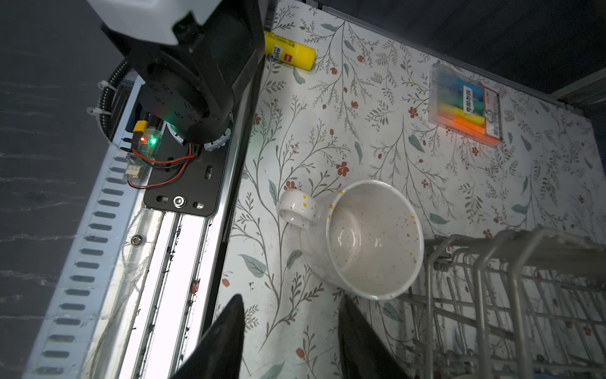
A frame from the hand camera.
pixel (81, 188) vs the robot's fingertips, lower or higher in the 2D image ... Higher
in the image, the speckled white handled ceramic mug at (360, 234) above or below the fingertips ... Above
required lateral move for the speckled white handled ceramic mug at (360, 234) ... Right
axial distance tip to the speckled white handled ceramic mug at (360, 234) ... 0.142 meters
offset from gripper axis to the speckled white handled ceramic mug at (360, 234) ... Right: 0.086 meters, then down: 0.080 meters
